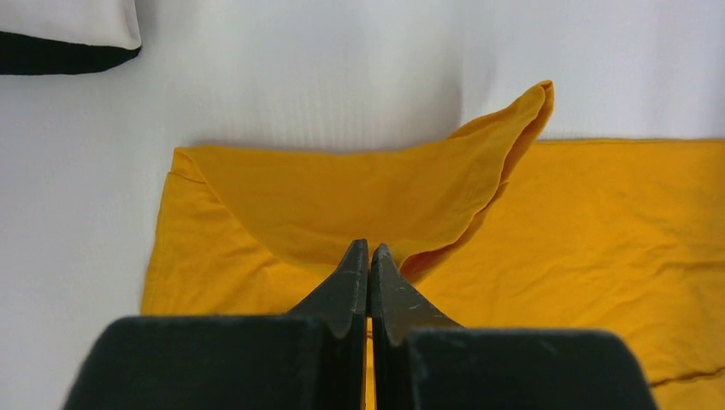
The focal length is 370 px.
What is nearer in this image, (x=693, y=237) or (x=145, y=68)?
(x=145, y=68)

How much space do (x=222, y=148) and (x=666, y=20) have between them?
1.063ft

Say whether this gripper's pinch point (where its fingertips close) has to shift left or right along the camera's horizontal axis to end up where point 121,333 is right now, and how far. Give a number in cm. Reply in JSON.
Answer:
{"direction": "left", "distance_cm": 2.3}

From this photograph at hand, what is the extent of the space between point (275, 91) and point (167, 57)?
0.066 metres

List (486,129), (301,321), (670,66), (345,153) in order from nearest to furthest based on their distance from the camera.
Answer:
(301,321) < (486,129) < (345,153) < (670,66)

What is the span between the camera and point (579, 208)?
28.4 centimetres

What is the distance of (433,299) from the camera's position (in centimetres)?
28.2

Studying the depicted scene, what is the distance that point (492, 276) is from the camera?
28.5 centimetres

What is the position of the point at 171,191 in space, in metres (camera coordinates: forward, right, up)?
(0.235, -0.126, 0.008)

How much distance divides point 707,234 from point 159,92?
1.421ft

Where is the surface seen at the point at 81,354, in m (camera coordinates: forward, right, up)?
(0.250, -0.197, -0.102)

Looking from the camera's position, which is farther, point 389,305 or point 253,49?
point 253,49

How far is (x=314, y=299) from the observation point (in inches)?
3.50

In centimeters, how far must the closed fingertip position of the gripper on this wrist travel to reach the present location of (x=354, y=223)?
9.9

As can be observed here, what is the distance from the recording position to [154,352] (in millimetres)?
32

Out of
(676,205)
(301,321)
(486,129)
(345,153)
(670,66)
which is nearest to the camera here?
(301,321)

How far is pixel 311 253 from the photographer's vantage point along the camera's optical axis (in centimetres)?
22.4

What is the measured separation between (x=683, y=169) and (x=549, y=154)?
121 mm

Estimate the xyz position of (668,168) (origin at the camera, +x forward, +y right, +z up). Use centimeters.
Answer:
(28.9, 23.7, 2.9)

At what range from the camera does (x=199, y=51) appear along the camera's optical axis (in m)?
0.222

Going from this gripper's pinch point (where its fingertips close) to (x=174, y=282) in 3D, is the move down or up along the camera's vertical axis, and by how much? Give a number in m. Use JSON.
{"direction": "down", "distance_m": 0.033}

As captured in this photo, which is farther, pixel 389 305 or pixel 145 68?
pixel 145 68

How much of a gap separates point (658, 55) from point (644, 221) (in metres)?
0.127

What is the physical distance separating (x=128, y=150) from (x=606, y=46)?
0.331 meters

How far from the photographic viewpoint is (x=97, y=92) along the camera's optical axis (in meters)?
0.218

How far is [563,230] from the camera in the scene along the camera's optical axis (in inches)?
11.25

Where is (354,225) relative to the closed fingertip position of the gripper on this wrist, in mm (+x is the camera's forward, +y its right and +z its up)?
(98, -10, 5)
